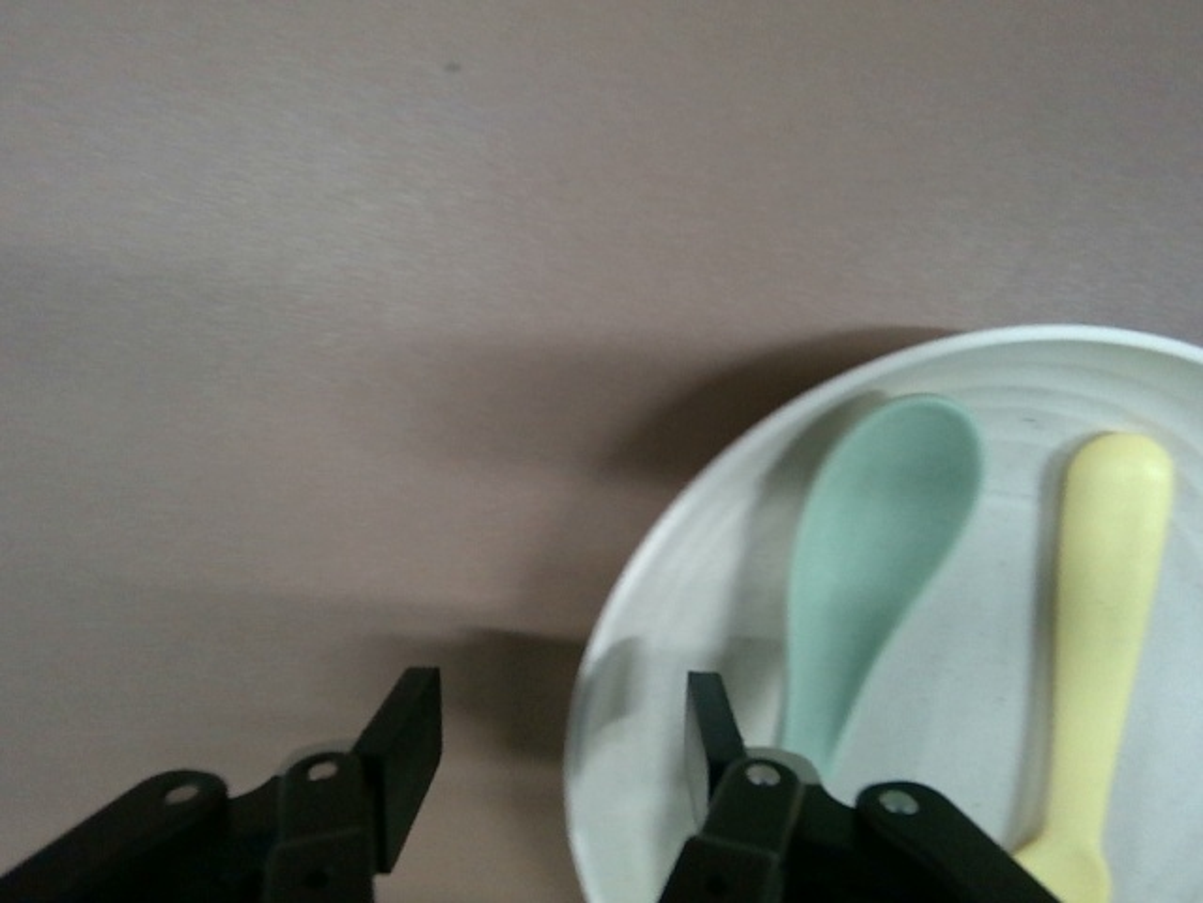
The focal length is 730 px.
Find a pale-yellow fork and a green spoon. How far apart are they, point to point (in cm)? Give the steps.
Pale-yellow fork: at (1102, 621), depth: about 17.9 cm
Green spoon: at (876, 555), depth: about 17.2 cm
Difference in the image plane: about 6.2 cm
Depth difference = 17.9 - 17.2 = 0.7 cm
Straight-line distance = sqrt(difference in the image plane^2 + depth difference^2) = sqrt(6.2^2 + 0.7^2) = 6.2 cm
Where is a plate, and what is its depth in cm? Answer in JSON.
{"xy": [980, 751], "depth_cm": 19.0}
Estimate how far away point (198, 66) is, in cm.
15.2
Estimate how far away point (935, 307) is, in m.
0.169
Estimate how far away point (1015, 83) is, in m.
0.160
